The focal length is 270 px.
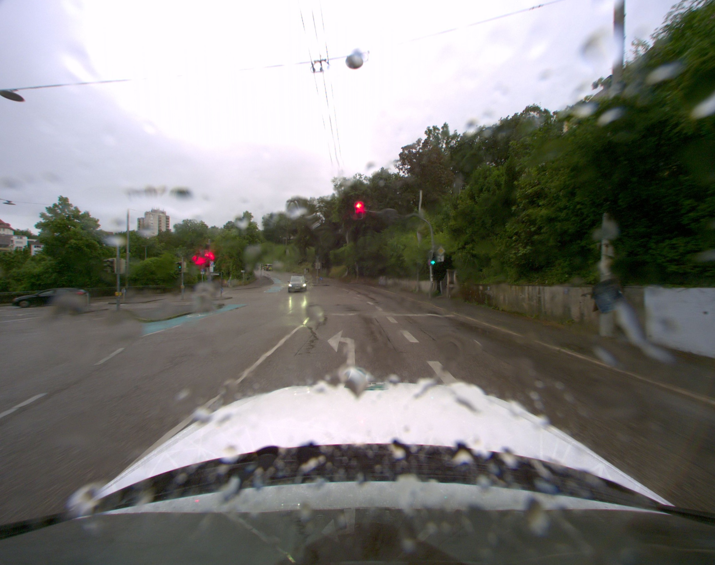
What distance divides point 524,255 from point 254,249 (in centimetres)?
4285

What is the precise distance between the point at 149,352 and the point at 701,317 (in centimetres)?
1174

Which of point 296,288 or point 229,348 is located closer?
point 229,348

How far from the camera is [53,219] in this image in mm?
26541

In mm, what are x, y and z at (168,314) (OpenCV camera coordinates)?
(-9109, 1580, 12562)

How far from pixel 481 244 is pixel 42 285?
4112cm

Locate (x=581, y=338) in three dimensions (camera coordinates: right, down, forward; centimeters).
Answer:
(576, 149, 704)

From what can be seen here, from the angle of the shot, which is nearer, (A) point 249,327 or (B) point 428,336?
(B) point 428,336

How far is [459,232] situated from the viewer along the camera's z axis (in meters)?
18.6

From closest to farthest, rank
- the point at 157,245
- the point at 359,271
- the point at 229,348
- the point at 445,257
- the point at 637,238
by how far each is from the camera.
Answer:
the point at 229,348 < the point at 637,238 < the point at 445,257 < the point at 359,271 < the point at 157,245

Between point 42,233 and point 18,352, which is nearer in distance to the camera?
point 18,352

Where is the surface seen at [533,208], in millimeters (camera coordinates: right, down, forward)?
(6807, -2815, 10623)

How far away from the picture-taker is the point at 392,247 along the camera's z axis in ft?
96.7

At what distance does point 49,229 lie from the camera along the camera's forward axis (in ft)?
86.2

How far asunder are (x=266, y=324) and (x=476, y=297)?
11.5 metres

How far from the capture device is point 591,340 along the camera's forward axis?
6.87 metres

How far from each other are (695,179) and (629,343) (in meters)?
3.67

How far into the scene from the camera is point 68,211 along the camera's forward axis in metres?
27.4

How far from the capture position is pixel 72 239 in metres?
27.3

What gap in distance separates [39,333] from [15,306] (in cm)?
2313

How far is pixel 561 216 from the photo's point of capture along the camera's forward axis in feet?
29.4

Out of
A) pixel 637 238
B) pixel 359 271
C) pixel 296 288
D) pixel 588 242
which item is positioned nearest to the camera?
pixel 637 238

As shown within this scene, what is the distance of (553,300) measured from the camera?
9.54 meters
